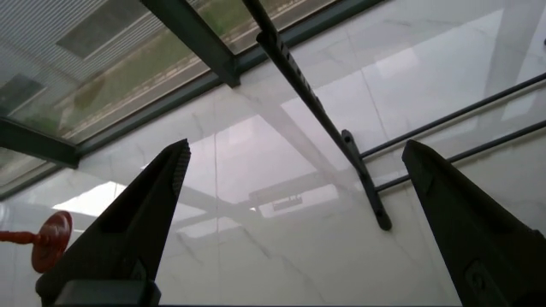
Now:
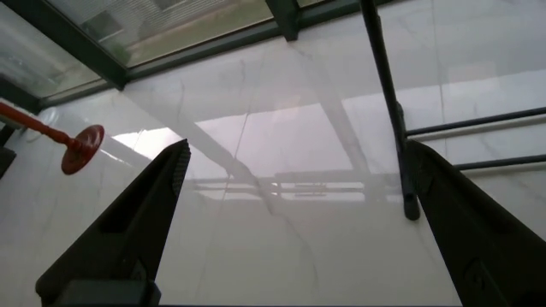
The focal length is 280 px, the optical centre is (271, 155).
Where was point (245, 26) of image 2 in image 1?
[186, 80]
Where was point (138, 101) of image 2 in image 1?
[98, 173]
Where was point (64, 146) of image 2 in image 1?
[30, 245]
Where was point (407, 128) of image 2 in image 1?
[360, 151]
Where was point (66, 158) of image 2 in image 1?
[35, 256]
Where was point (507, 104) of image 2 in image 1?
[429, 114]
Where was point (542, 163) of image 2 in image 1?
[465, 157]
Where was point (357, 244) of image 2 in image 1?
[350, 262]
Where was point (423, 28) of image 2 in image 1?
[347, 57]
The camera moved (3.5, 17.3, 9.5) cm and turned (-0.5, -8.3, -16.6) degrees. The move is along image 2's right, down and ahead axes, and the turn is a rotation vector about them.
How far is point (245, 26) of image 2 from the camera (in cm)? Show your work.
Same point in image 1: (186, 80)
Lens distortion: small
Corrected for the turn = (186, 80) rotated by (0.5, 8.3, 16.6) degrees = (252, 65)
Parallax in y = 65 - 26 = 39 px
Pixels from centre = 65 - 155 = -90 px
Depth = (focal length * move down - pixels from centre * move ahead) / parallax = (280 * 17.3 - (-90) * 9.5) / 39 = (4844 - (-855)) / 39 = 5699 / 39 = 146.1 cm
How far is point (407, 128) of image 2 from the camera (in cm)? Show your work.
Same point in image 1: (360, 151)
Lens distortion: small
Corrected for the turn = (360, 151) rotated by (0.5, 8.3, 16.6) degrees = (404, 181)
Parallax in y = 181 - 128 = 53 px
Pixels from centre = 181 - 155 = 26 px
Depth = (focal length * move down - pixels from centre * move ahead) / parallax = (280 * 17.3 - 26 * 9.5) / 53 = (4844 - 247) / 53 = 4597 / 53 = 86.7 cm
